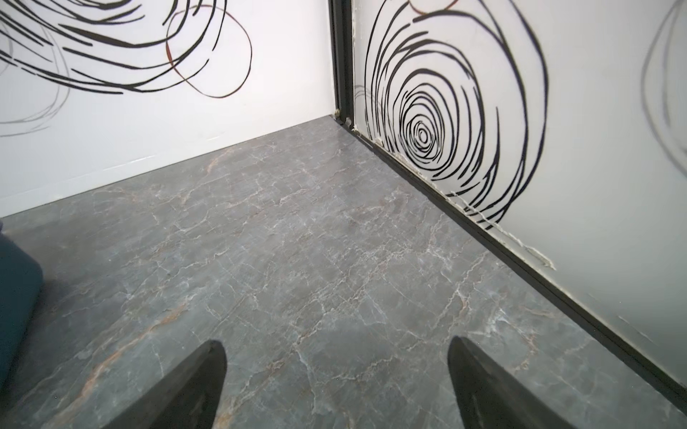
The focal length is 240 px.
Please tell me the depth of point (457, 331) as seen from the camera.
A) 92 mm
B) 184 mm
B
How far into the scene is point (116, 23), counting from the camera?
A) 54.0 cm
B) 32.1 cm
B
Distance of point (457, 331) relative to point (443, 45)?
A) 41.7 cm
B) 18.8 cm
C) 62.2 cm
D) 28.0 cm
D
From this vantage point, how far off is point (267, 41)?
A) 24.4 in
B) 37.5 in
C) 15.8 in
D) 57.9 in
C
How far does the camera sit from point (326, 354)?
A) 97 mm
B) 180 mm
B
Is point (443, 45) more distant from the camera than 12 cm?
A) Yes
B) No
A
